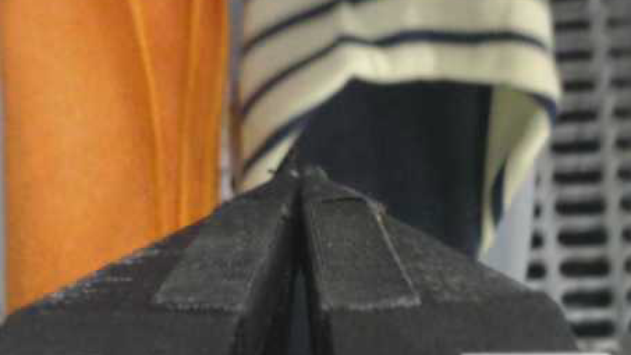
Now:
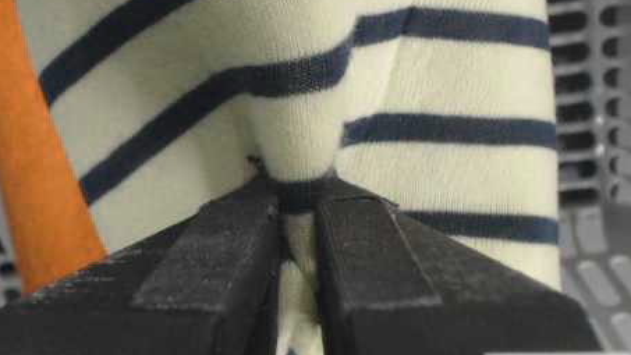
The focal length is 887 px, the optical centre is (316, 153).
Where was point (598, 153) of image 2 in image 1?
[614, 282]
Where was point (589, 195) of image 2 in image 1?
[606, 328]
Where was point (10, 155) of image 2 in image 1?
[26, 164]
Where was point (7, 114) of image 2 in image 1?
[33, 120]
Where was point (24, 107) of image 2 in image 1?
[51, 114]
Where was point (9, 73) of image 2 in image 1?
[44, 76]
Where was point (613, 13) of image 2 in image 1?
[624, 140]
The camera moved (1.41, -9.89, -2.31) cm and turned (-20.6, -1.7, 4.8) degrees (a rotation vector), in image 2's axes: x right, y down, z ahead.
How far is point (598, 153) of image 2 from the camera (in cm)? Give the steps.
Match in image 1: (614, 282)
Lens distortion: small
With the camera's turn undone = (614, 282) rotated by (20.6, 1.7, -4.8) degrees = (646, -69)
Disparity in y = -69 - 153 = -222 px
Pixels from centre = -69 - 153 = -222 px
Depth = (focal length * move down - pixels from centre * move ahead) / disparity = (887 * (-9.89) - (-222) * (-2.31)) / (-222) = (-8772.43 - 512.82) / (-222) = -9285.25 / (-222) = 41.8 cm
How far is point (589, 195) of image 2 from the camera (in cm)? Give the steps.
Match in image 1: (606, 328)
Lens distortion: small
With the camera's turn undone = (606, 328) rotated by (20.6, 1.7, -4.8) degrees = (636, -20)
Disparity in y = -20 - 195 = -215 px
Pixels from centre = -20 - 153 = -173 px
Depth = (focal length * move down - pixels from centre * move ahead) / disparity = (887 * (-9.89) - (-173) * (-2.31)) / (-215) = (-8772.43 - 399.63) / (-215) = -9172.06 / (-215) = 42.7 cm
